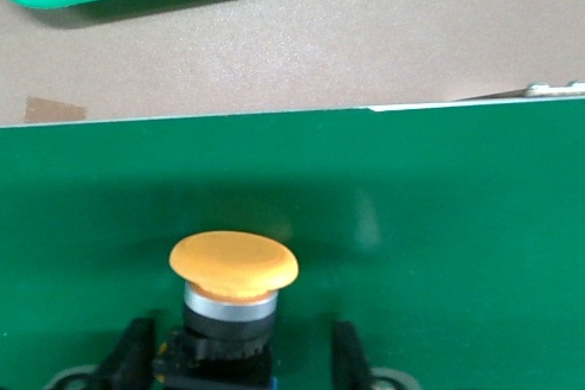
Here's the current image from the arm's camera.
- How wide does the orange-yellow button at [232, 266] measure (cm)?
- About 3.7 cm.
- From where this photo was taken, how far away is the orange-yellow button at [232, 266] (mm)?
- Roughly 128 mm.
